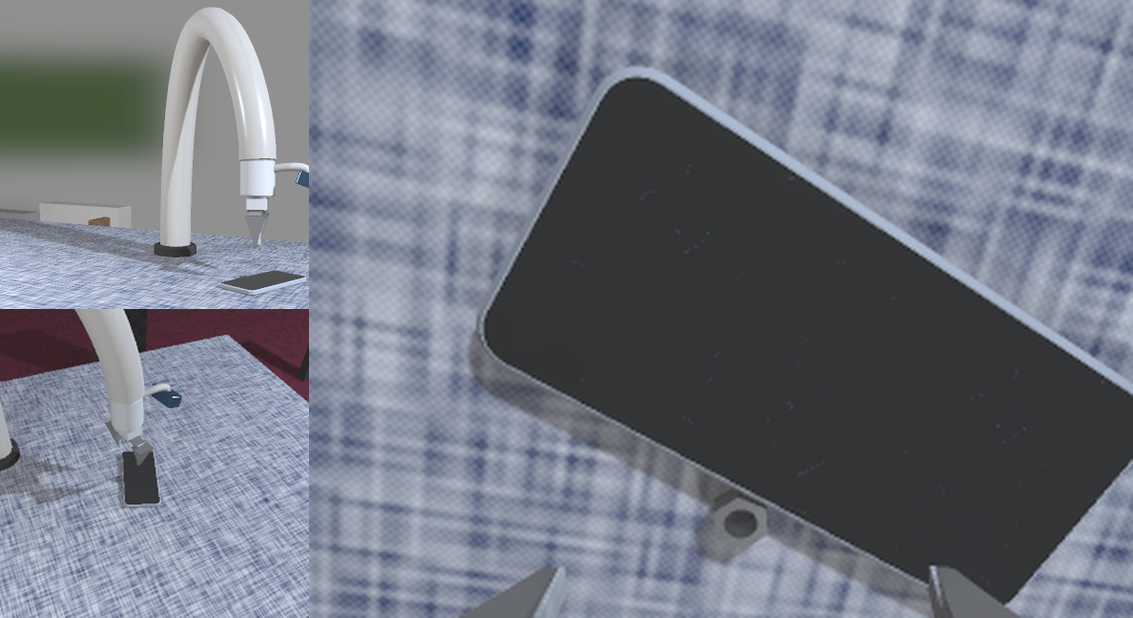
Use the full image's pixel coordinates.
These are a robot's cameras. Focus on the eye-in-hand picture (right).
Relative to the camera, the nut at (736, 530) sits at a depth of 181 millimetres.
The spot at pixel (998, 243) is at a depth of 161 millimetres.
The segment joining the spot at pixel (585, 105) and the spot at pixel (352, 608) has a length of 142 millimetres.
